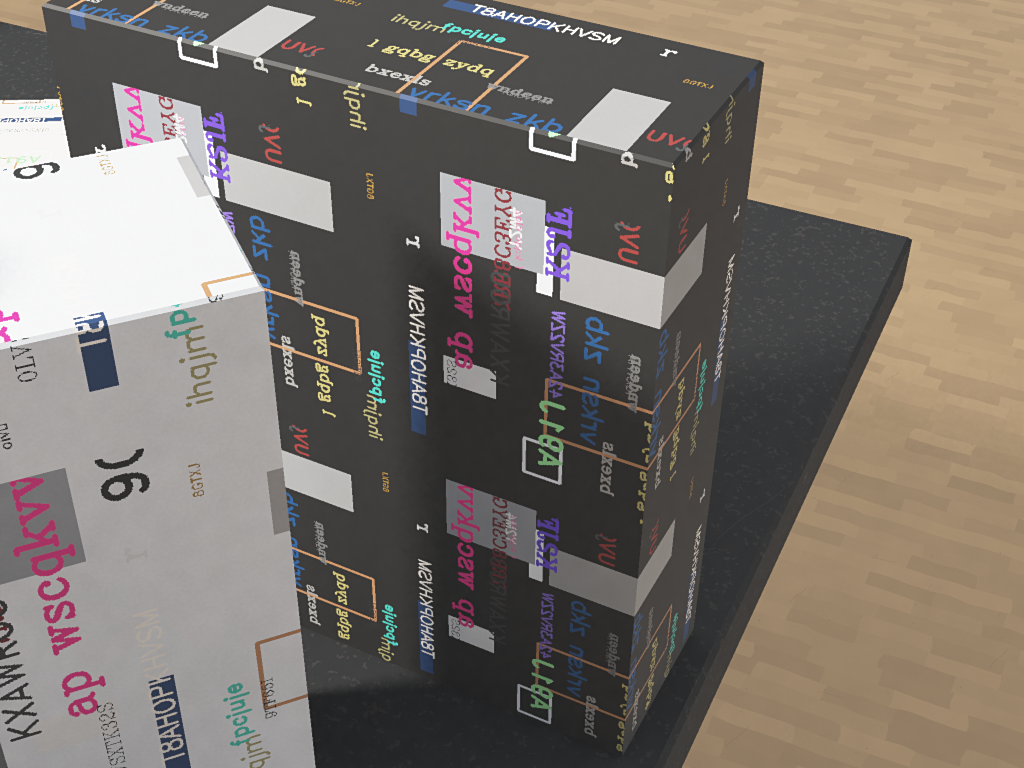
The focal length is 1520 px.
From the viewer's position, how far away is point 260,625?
1.153 ft

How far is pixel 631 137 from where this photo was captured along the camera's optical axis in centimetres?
33.5

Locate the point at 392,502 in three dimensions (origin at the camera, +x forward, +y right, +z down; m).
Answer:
(0.432, -0.034, 0.034)

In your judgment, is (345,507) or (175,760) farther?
(345,507)

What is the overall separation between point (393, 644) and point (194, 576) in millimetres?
145

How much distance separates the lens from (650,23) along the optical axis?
2.330 m

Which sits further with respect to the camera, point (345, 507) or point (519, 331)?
point (345, 507)

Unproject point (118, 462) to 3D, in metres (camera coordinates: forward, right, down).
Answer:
(0.308, -0.080, 0.016)

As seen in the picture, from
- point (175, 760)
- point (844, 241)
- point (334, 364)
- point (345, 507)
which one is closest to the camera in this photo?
point (175, 760)

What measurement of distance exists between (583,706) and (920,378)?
126.7cm

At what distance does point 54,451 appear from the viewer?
0.300m

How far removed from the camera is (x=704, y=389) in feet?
1.339

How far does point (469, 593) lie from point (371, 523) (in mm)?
35

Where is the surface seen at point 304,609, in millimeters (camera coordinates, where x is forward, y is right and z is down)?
(482, -66, 72)

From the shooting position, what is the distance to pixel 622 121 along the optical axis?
0.341 meters

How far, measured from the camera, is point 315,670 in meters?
0.474

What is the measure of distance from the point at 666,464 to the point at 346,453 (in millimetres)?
94

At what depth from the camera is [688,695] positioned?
0.468 m

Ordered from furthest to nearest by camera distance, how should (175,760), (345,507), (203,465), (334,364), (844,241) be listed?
(844,241), (345,507), (334,364), (175,760), (203,465)

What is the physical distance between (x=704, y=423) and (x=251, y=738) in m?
0.148

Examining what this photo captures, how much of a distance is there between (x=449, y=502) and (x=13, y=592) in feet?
0.446

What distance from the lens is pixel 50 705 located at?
13.35 inches
